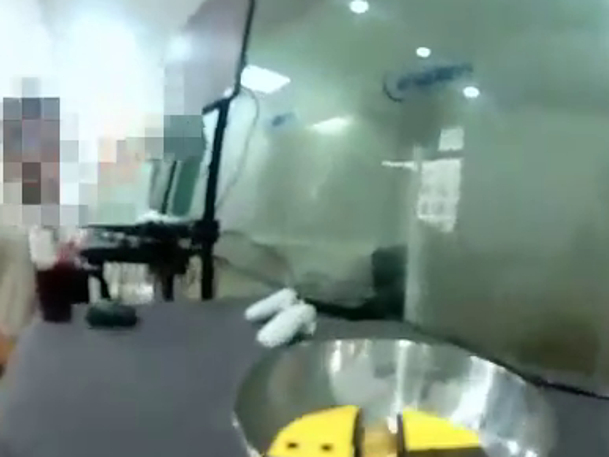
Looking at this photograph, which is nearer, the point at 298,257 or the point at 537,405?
the point at 537,405

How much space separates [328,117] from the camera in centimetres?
93.0

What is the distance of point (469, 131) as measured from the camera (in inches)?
22.09

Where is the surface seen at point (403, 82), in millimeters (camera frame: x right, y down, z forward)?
(217, -350, 705)

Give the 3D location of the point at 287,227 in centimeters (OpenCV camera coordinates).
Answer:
(-5.6, -0.3, 107.2)

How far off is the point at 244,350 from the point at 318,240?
508mm

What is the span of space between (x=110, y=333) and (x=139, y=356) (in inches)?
4.37

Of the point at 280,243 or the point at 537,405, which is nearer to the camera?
the point at 537,405

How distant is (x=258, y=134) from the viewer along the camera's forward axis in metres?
1.284

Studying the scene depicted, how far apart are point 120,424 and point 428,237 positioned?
0.618m

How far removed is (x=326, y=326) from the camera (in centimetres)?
59.7

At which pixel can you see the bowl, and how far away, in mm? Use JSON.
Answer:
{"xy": [491, 404], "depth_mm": 179}

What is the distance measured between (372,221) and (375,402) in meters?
0.584

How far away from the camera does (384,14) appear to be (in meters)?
0.766

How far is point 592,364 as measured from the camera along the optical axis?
334 millimetres

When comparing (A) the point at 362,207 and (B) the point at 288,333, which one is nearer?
(B) the point at 288,333

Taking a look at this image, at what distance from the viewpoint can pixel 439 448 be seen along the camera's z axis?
0.074 metres

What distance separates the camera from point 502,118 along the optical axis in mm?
501
